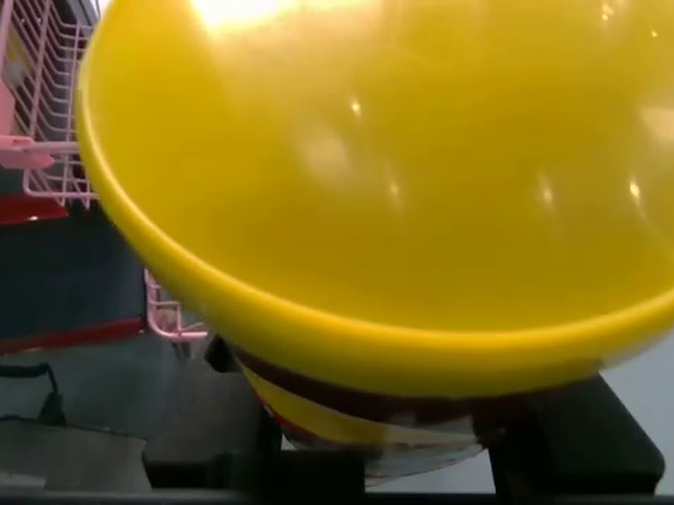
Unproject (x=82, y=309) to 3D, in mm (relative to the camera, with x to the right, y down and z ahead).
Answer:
(-511, 114, 929)

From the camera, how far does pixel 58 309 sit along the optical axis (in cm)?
92.4

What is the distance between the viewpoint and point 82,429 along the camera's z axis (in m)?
0.92

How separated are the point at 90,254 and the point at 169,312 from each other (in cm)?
21.1

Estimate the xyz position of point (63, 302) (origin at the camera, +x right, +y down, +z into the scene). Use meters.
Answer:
(-0.548, 0.100, 0.929)

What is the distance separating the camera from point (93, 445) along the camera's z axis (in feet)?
2.96

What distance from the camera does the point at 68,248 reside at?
38.06 inches

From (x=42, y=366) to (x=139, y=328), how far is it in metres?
0.21

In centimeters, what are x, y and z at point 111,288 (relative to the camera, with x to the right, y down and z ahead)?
(-46.2, 7.3, 94.9)

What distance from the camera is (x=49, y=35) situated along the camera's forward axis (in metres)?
0.50

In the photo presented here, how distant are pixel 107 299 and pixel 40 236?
20.4cm

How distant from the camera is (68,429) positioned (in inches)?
36.12

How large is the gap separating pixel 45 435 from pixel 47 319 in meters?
0.23

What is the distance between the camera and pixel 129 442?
914 millimetres

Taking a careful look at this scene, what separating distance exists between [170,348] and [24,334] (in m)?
0.28

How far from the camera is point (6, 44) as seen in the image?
43.1cm

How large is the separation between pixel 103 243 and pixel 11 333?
23.7 cm

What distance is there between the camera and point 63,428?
36.18 inches
